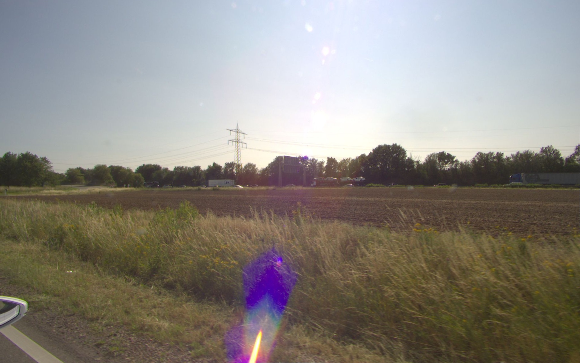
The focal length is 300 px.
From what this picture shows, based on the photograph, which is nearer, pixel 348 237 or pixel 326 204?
pixel 348 237

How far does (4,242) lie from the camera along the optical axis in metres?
8.45

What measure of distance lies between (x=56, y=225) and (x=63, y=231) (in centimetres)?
159

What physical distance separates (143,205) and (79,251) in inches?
475

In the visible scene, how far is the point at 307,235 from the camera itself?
6.19m

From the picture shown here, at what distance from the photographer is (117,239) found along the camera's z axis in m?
7.24

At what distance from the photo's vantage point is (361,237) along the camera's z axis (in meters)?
5.64

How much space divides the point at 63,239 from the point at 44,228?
5.77 feet

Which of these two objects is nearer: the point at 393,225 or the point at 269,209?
the point at 393,225

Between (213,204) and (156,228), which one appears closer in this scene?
(156,228)

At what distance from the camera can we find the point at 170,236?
739cm

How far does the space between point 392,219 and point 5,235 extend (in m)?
12.9

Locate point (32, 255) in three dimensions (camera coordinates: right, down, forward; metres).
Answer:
(-5.86, 1.49, 6.73)

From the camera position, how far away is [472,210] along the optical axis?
45.5ft

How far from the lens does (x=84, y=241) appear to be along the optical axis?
7632 mm

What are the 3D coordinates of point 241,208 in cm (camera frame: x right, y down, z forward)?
(-248, 108, 1517)

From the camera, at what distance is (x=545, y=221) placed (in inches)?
399

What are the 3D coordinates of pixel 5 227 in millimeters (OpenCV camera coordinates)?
(-10347, 1419, 10764)

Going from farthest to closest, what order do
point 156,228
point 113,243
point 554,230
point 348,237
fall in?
point 554,230
point 156,228
point 113,243
point 348,237

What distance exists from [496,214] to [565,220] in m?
2.13

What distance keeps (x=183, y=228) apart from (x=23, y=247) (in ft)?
13.1

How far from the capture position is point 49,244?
8.26 metres

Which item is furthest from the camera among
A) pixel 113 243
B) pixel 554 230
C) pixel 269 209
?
pixel 269 209
